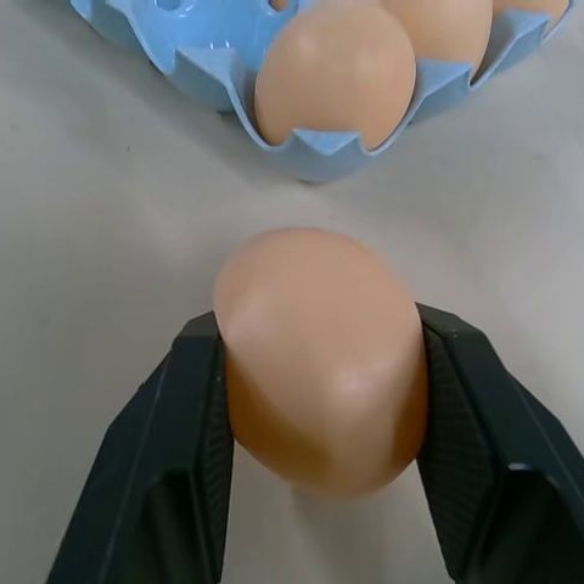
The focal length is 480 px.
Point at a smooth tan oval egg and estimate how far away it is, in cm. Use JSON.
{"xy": [319, 325], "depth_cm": 7.3}
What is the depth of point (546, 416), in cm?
6.2
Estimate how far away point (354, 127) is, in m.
0.125
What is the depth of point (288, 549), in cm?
9.1
